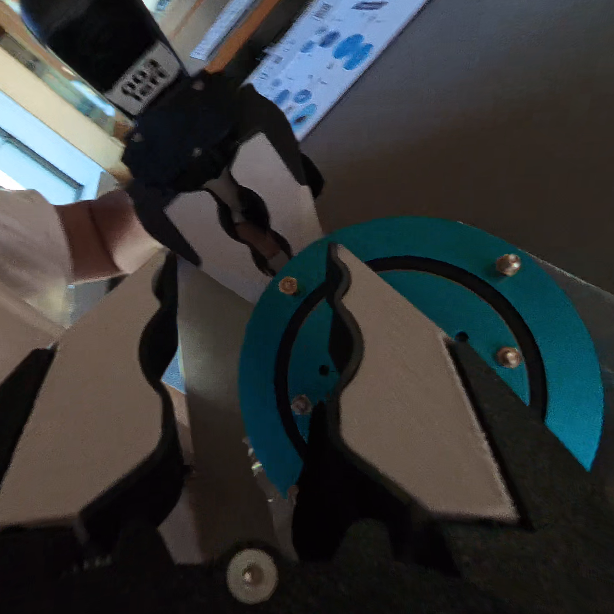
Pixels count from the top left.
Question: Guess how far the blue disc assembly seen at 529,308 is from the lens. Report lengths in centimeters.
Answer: Close to 15.7 centimeters.

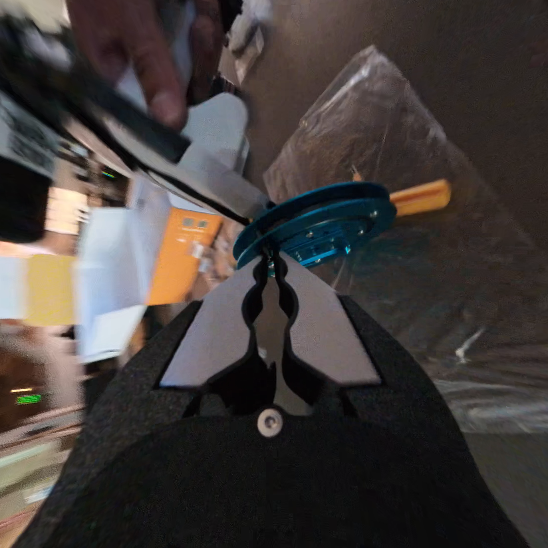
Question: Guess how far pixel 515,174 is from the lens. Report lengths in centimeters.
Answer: Close to 13.5 centimeters.

